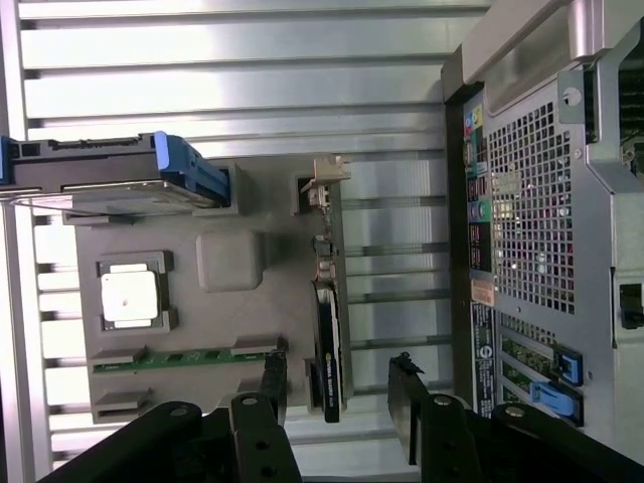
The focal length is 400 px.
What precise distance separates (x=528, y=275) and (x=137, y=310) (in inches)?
10.96

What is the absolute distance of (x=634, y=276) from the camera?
16.9 cm

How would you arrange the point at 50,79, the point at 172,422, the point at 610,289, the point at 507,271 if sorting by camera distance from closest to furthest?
the point at 172,422, the point at 610,289, the point at 507,271, the point at 50,79

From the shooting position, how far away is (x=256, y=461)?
79 mm

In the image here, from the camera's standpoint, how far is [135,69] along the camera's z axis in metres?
0.33

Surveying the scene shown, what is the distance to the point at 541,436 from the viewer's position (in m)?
0.09

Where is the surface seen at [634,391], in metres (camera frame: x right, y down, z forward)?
(0.136, 0.063, 0.170)

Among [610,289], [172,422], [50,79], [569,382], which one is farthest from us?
[50,79]

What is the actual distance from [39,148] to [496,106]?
10.40 inches

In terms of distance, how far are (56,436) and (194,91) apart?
314 mm

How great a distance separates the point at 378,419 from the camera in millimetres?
340

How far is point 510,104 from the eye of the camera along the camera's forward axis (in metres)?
0.24

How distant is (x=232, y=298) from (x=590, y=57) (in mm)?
276

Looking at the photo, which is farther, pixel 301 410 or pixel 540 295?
pixel 301 410

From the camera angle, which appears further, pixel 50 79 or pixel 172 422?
pixel 50 79

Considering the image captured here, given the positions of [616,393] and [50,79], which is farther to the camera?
[50,79]

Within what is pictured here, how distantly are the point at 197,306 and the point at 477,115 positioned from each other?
10.41 inches

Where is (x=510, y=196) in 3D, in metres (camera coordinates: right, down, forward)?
(0.121, -0.032, 0.252)

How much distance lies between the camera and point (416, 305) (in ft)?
1.11

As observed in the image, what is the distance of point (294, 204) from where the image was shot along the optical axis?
0.953ft

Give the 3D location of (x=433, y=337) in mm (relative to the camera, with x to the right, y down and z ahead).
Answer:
(96, 78, 339)

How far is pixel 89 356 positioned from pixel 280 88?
272 millimetres

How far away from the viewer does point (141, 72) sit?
0.33 meters
